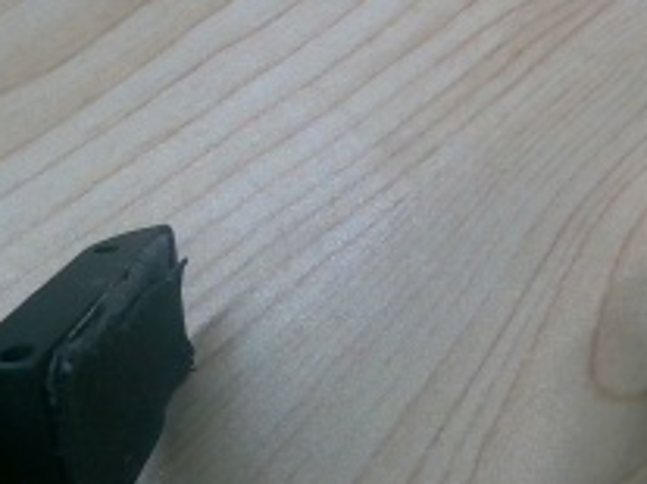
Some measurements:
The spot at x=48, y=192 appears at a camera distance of 5 inches.
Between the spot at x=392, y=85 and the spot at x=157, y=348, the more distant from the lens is the spot at x=392, y=85.
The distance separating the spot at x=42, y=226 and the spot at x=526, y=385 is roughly 3 inches.
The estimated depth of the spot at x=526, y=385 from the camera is 4 inches.
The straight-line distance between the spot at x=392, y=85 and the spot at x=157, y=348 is 3 inches.
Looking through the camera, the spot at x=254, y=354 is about 4 inches away.
